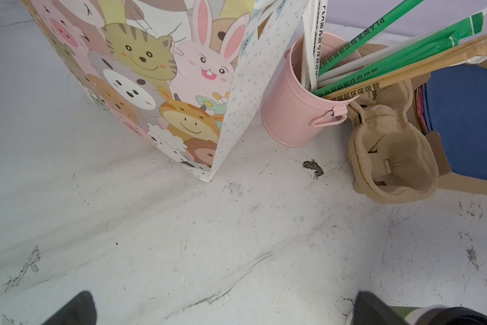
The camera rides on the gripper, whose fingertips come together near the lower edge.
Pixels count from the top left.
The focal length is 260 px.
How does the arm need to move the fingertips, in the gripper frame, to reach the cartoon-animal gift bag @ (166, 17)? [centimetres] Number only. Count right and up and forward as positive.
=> (-3.1, +8.9, +9.6)
